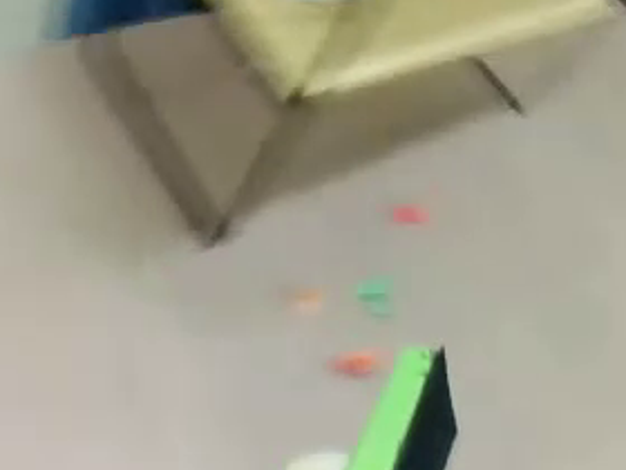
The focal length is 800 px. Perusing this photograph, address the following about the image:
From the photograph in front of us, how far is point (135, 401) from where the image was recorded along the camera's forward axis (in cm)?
56.9

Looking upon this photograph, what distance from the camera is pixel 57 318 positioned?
575 millimetres

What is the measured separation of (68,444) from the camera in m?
0.52

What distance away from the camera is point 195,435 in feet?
1.91

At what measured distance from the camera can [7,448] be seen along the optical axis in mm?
489
